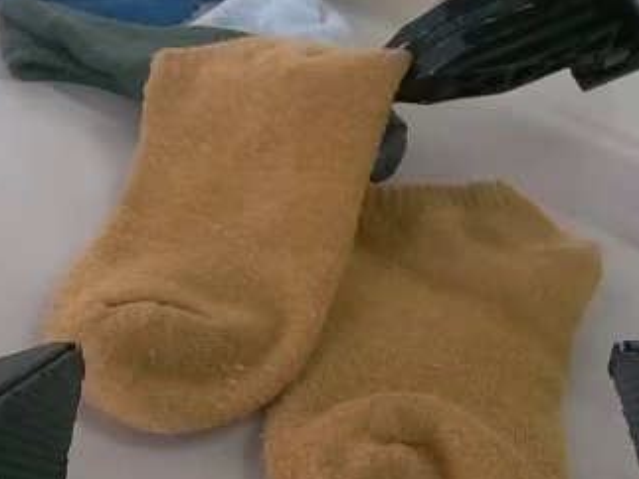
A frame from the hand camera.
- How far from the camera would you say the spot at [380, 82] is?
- 0.247 m
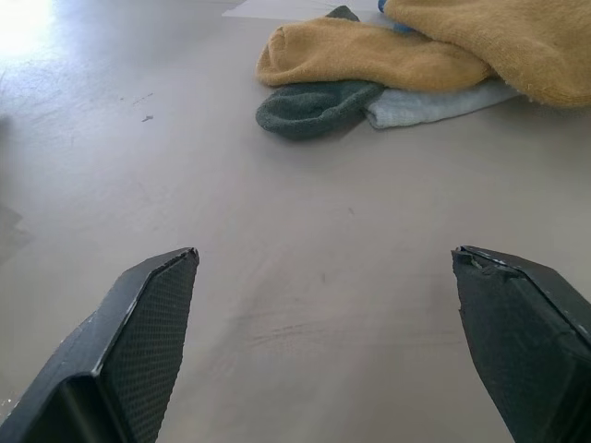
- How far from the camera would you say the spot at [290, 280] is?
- 0.159 m
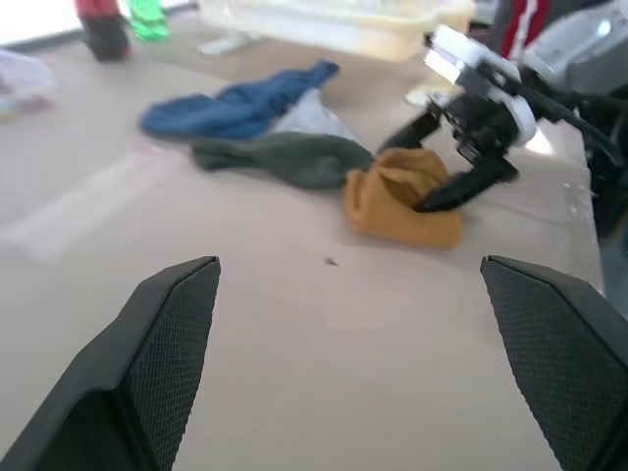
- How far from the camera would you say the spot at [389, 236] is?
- 0.289 m
